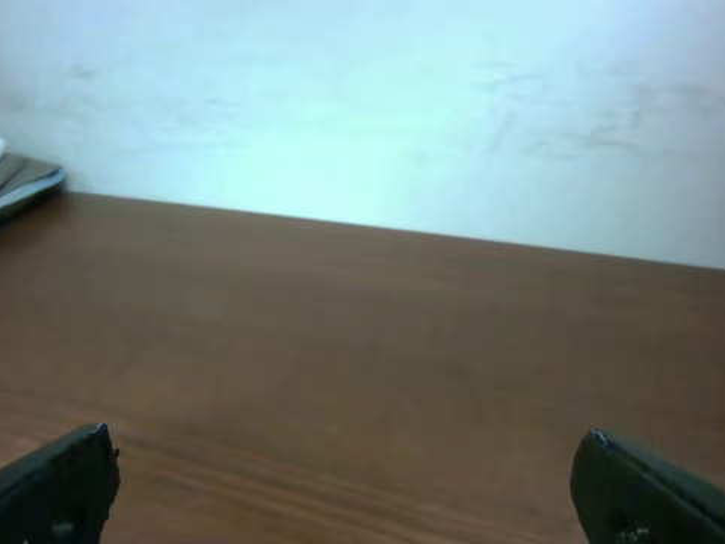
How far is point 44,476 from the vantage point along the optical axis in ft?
0.233

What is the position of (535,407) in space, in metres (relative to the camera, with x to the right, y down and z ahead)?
(0.129, 0.101, 0.372)

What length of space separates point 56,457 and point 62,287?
49.2 cm

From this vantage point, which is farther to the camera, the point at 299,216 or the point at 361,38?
the point at 299,216

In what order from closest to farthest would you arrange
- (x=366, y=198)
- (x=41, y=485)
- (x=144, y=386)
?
(x=41, y=485) → (x=144, y=386) → (x=366, y=198)

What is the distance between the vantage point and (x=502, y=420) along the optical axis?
1.179 feet

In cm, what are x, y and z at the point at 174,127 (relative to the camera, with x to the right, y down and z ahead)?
(-25.3, -19.4, 64.7)

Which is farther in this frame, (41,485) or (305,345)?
(305,345)

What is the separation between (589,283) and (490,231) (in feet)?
0.445

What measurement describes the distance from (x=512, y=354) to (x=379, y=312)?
127 mm

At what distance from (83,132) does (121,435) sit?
1.711 feet

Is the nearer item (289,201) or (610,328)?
(610,328)

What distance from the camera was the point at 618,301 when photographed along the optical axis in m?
0.513

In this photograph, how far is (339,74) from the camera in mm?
572

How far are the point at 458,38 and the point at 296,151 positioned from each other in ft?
0.765

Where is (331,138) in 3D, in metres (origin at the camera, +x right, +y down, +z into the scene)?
(-0.039, -0.166, 0.609)

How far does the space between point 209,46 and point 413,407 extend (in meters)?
0.489

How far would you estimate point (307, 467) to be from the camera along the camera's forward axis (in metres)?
0.314

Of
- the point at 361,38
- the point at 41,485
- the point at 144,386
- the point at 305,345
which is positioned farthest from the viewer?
the point at 361,38

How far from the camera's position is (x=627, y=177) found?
0.560 metres

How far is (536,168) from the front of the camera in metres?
0.576

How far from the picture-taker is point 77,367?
1.270 feet

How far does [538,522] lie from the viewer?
0.949ft
